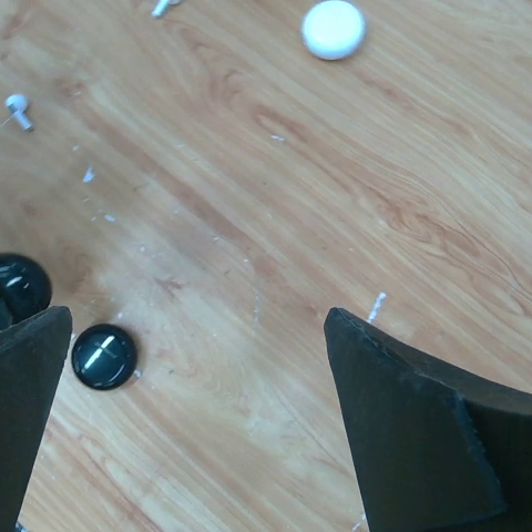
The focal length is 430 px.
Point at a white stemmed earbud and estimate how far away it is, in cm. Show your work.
Position in the image: (17, 102)
Edges: (15, 94), (21, 126)
Size in the image = √((21 - 15)² + (126 - 94)²) = 33 px
Real size ≈ 2.7 cm
Distance from the camera = focal length · real size / size in the image = 430 · 2.7 / 33 = 35.2 cm
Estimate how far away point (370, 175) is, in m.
0.343
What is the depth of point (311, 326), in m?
0.325
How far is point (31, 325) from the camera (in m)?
0.125
